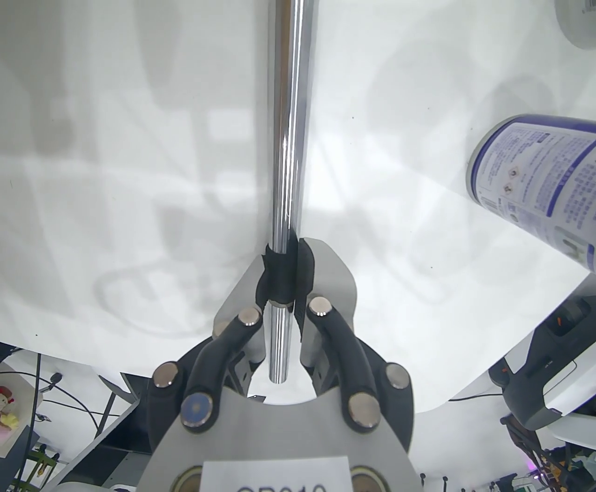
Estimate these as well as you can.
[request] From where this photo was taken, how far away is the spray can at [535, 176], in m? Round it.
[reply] Roughly 0.07 m from the viewpoint.
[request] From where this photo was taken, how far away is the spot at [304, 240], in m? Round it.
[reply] Roughly 0.11 m from the viewpoint.
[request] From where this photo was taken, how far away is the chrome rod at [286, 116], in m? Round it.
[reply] Roughly 0.09 m from the viewpoint.
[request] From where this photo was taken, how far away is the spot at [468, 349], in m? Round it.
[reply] Roughly 0.17 m from the viewpoint.
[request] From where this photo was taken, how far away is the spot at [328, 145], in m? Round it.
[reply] Roughly 0.10 m from the viewpoint.
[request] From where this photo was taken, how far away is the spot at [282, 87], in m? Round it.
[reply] Roughly 0.08 m from the viewpoint.
